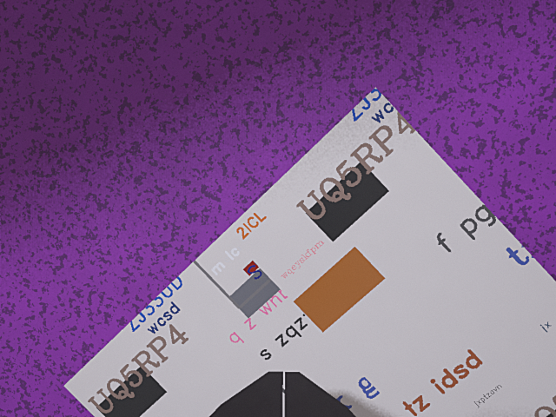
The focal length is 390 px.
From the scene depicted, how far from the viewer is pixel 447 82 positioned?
6.58 inches

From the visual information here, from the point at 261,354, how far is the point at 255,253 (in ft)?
0.163

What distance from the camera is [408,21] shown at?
6.52 inches

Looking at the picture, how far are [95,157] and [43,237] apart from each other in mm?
48

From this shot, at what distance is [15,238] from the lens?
7.51 inches

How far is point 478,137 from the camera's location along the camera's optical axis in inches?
6.65

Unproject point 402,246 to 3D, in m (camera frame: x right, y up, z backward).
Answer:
(0.057, -0.017, -0.177)

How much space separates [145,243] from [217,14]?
0.110 m

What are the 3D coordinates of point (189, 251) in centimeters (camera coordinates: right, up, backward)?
(-4.2, -2.0, -18.5)

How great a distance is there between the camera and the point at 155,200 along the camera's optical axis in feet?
0.601

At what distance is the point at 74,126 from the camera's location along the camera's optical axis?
0.182 m

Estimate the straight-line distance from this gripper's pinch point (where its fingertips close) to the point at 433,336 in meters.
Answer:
0.079

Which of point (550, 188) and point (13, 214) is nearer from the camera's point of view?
point (550, 188)

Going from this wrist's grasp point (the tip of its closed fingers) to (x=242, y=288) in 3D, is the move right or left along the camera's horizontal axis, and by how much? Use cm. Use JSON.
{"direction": "left", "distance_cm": 1.9}

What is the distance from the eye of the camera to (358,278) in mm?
180

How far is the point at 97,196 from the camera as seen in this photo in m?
0.185

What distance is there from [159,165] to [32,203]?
0.066m

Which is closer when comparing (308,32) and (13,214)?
(308,32)

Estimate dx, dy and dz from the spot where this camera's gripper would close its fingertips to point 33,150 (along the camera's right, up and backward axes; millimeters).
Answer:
(-118, 93, -40)

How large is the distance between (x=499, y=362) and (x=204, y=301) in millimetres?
140

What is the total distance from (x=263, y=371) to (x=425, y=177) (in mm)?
119

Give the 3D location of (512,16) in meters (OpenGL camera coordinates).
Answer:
(0.098, 0.080, -0.162)

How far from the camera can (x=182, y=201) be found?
182 mm
